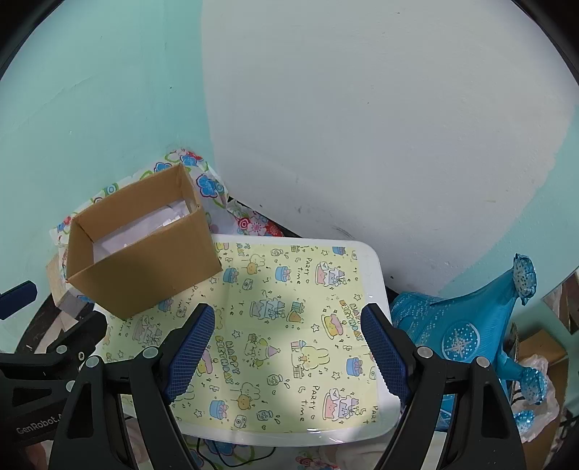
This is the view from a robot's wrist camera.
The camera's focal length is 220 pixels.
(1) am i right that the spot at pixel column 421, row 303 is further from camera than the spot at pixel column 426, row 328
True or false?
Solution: True.
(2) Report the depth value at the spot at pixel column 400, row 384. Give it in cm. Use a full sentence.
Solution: By my estimate, the spot at pixel column 400, row 384 is 6.4 cm from the camera.
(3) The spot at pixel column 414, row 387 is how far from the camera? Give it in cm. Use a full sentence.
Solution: The spot at pixel column 414, row 387 sits 5.6 cm from the camera.
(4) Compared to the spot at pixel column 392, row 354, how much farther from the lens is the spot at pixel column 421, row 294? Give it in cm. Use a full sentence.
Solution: The depth gap between the spot at pixel column 392, row 354 and the farther spot at pixel column 421, row 294 is 25.1 cm.
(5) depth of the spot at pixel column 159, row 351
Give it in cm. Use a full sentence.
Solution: The spot at pixel column 159, row 351 has a depth from the camera of 6.9 cm.
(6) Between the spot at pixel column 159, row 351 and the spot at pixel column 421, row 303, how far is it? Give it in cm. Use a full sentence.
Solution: A straight line from the spot at pixel column 421, row 303 to the spot at pixel column 159, row 351 would be 35.9 cm long.
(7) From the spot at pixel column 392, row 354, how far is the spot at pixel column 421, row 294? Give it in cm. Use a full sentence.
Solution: The actual distance between the spot at pixel column 392, row 354 and the spot at pixel column 421, row 294 is close to 31.7 cm.
